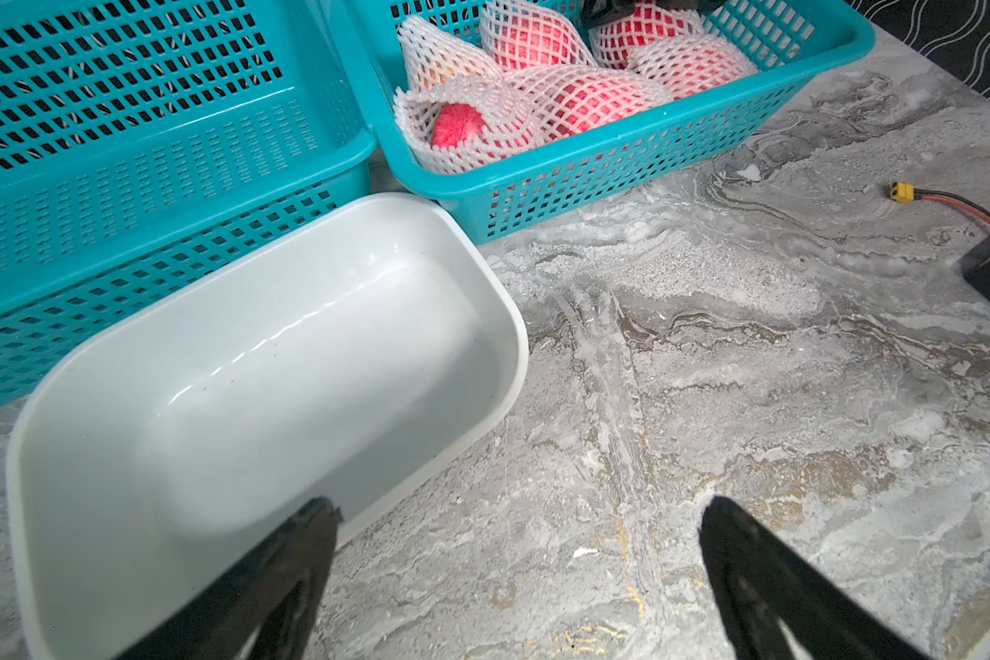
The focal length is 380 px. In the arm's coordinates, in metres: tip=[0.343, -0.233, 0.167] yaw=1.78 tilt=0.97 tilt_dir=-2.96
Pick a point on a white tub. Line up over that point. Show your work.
White tub: at (251, 369)
Where the gripper would land: (515, 525)
Offset right in the image ≈ -0.182 m
Offset up in the image ≈ 0.089 m
Image right, in the arm's axes = (cos(yaw), sin(yaw)) = (cos(1.78), sin(1.78)) = (-0.208, 0.978)
Image up, in the arm's axes = (-sin(yaw), cos(yaw)) = (-0.978, -0.208)
Move = offset right * image right + offset up * image up = -0.182 * (-0.208, 0.978) + 0.089 * (-0.978, -0.208) = (-0.049, -0.197) m
Goal = tip + move = (0.343, -0.233) + (-0.049, -0.197) = (0.294, -0.430) m
Length of the move = sqrt((-0.049)^2 + (-0.197)^2) = 0.203 m
Lined up already (within 0.02 m)? 0.203 >= 0.02, so no
